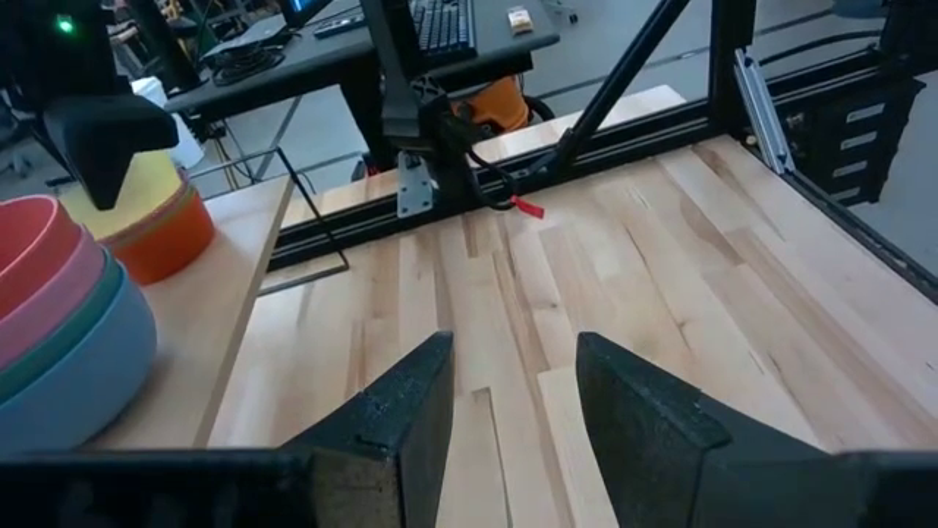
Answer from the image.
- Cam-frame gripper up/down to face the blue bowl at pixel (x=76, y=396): Down
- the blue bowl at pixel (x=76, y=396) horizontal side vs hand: Left
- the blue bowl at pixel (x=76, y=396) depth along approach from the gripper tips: 123 mm
